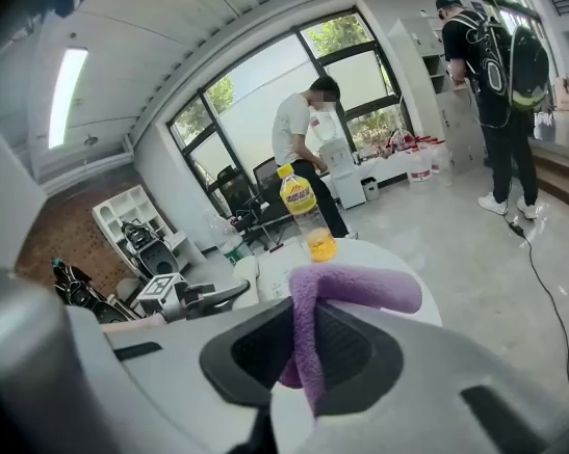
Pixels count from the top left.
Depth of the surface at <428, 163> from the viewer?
115 cm

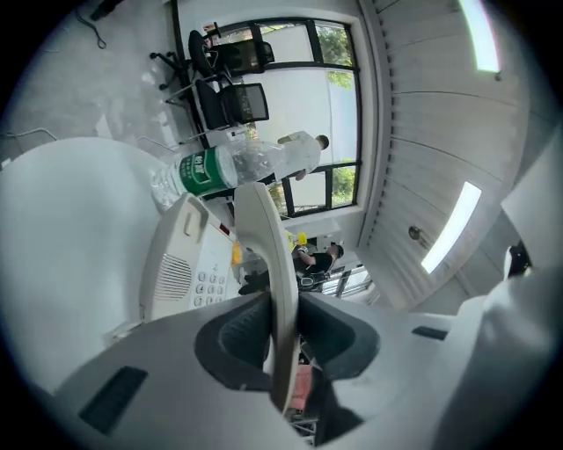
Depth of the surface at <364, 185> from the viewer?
240 cm

